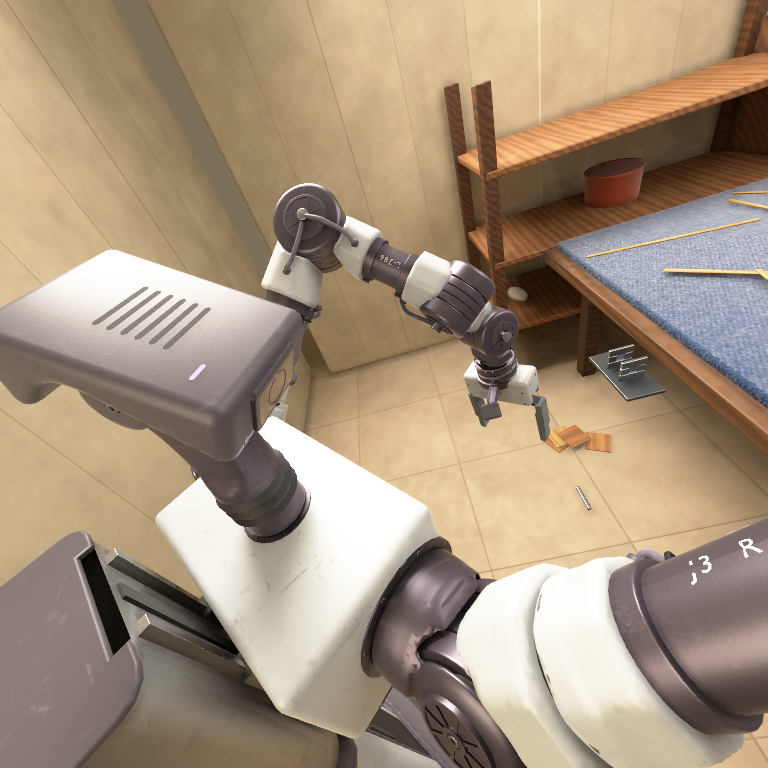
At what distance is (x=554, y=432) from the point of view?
5.538ft

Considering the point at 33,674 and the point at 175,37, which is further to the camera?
the point at 175,37

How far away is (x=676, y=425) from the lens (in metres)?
1.554

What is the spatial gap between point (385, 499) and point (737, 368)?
99.3 centimetres

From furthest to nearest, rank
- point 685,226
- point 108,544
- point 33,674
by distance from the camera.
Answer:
point 685,226 > point 108,544 > point 33,674

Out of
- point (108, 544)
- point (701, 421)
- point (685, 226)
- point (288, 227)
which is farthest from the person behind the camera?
point (701, 421)

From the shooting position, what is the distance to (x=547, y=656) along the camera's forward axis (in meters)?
0.190

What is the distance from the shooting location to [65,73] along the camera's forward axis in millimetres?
1097

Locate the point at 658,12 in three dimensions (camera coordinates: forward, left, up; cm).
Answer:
(151.1, -115.5, 156.3)

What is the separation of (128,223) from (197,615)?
1309mm

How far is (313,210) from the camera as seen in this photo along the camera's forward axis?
470mm

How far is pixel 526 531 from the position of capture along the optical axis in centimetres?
140.6

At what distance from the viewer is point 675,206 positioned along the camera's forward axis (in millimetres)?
1502

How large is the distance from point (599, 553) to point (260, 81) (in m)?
2.330

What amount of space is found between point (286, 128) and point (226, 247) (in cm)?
62.7

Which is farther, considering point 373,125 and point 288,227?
point 373,125

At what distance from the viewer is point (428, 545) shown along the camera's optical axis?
318 mm

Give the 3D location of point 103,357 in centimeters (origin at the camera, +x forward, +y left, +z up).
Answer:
(17.7, 13.8, 1.3)

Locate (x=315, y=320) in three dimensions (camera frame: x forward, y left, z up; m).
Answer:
(2.298, 0.438, 0.406)

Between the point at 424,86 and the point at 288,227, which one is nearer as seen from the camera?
the point at 288,227

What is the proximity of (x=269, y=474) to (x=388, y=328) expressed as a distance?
6.984 feet

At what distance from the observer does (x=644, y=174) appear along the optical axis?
186.1cm

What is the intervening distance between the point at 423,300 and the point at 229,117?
1.753 metres
